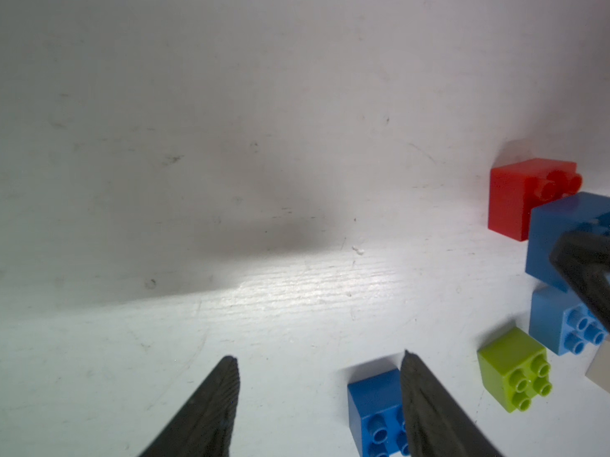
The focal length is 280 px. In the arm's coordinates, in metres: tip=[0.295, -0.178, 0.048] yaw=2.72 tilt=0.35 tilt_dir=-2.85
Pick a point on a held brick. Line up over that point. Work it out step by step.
Held brick: pixel (562, 234)
Where the gripper would land: (302, 308)
Error right in the image: about 0.100 m
Error up in the image: about 0.035 m
Image right, in the arm's axes = (cos(yaw), sin(yaw)) = (cos(2.72), sin(2.72)) = (-0.912, 0.409)
Image up, in the arm's axes = (-sin(yaw), cos(yaw)) = (-0.409, -0.912)
Move = error right * image right + error up * image up = 0.100 * (-0.912, 0.409) + 0.035 * (-0.409, -0.912) = (-0.106, 0.009) m
Target = tip + move = (0.295, -0.178) + (-0.106, 0.009) = (0.189, -0.169) m
Length of the move = sqrt((-0.106)^2 + 0.009^2) = 0.106 m
Already lined up (within 0.02 m)? 0.106 >= 0.02, so no
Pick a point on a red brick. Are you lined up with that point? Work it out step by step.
Red brick: pixel (519, 196)
Where the gripper would land: (302, 308)
Error right in the image: about 0.098 m
Error up in the image: about 0.047 m
Image right, in the arm's axes = (cos(yaw), sin(yaw)) = (cos(2.72), sin(2.72)) = (-0.912, 0.409)
Image up, in the arm's axes = (-sin(yaw), cos(yaw)) = (-0.409, -0.912)
Move = error right * image right + error up * image up = 0.098 * (-0.912, 0.409) + 0.047 * (-0.409, -0.912) = (-0.109, -0.003) m
Target = tip + move = (0.295, -0.178) + (-0.109, -0.003) = (0.186, -0.181) m
Length of the move = sqrt((-0.109)^2 + (-0.003)^2) = 0.109 m
Lined up (within 0.02 m)? 0.109 >= 0.02, so no
